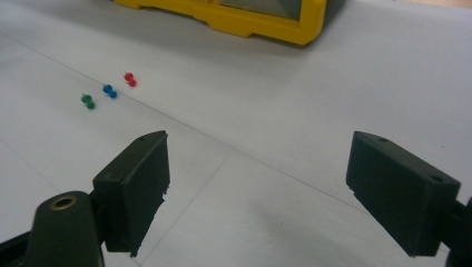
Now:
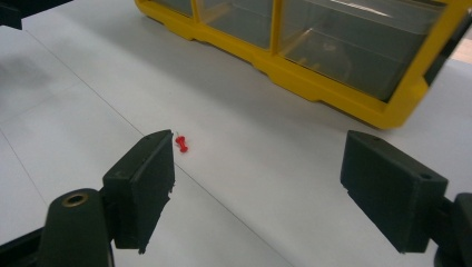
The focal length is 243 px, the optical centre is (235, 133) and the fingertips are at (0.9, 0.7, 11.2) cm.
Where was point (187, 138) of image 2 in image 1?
[136, 76]
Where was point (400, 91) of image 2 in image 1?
[304, 3]
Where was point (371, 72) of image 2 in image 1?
out of view
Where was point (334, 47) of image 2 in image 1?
out of view
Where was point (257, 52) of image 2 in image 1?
[195, 3]
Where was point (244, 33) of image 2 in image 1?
out of view
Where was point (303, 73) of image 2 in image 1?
[235, 12]
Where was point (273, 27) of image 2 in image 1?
out of view
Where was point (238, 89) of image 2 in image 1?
[182, 38]
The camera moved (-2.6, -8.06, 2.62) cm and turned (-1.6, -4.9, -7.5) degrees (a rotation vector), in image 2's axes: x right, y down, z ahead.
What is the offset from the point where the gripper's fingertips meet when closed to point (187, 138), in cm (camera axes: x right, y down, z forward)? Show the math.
Match in image 1: (136, 76)
Lens distortion: small
With the camera's turn undone = (136, 76) rotated by (1.6, 4.9, 7.5) degrees = (167, 60)
Parallax in y = 60 - 138 = -78 px
Pixels from centre = 60 - 133 = -73 px
Depth = (focal length × move down - pixels from centre × move ahead) / parallax = (243 × (-8.06) - (-73) × 2.62) / (-78) = (-1958.58 - (-191.26)) / (-78) = -1767.32 / (-78) = 22.7 cm
Right of the camera = (x - centre x) × depth / focal length = (187 - 235) × 22.7 / 243 = -4.5 cm
Down from the camera = (y - centre y) × depth / focal length = (138 - 133) × 22.7 / 243 = 0.5 cm
Offset = (right, down, depth) - fingertips = (-4.5, 0.5, 22.7) - (0.9, 0.7, 11.2) = (-5.4, -0.2, 11.5) cm
Between the fingers? no
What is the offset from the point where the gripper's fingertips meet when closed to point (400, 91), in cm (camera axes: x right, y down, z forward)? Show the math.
Match in image 1: (304, 3)
Lens distortion: small
With the camera's turn undone = (304, 3) rotated by (1.6, 4.9, 7.5) degrees = (346, 2)
Parallax in y = 2 - 91 = -89 px
Pixels from centre = 2 - 133 = -131 px
Depth = (focal length × move down - pixels from centre × move ahead) / parallax = (243 × (-8.06) - (-131) × 2.62) / (-89) = (-1958.58 - (-343.22)) / (-89) = -1615.36 / (-89) = 18.2 cm
Right of the camera = (x - centre x) × depth / focal length = (400 - 235) × 18.2 / 243 = 12.4 cm
Down from the camera = (y - centre y) × depth / focal length = (91 - 133) × 18.2 / 243 = -3.1 cm
Offset = (right, down, depth) - fingertips = (12.4, -3.1, 18.2) - (0.9, 0.7, 11.2) = (11.5, -3.8, 7.0) cm
Between the fingers? no
